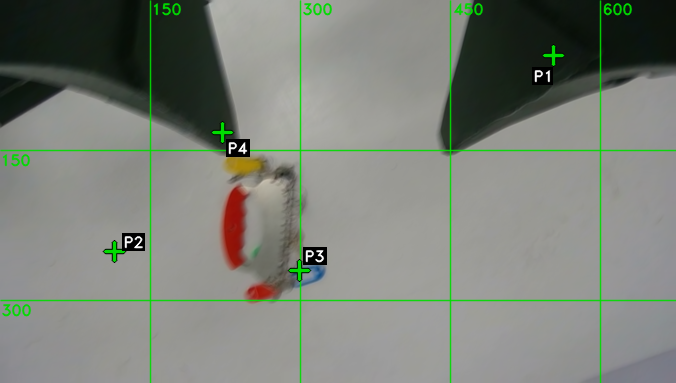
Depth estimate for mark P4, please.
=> 134 mm
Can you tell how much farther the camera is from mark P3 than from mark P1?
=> 407 mm
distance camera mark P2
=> 474 mm
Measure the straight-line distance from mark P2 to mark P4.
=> 442 mm
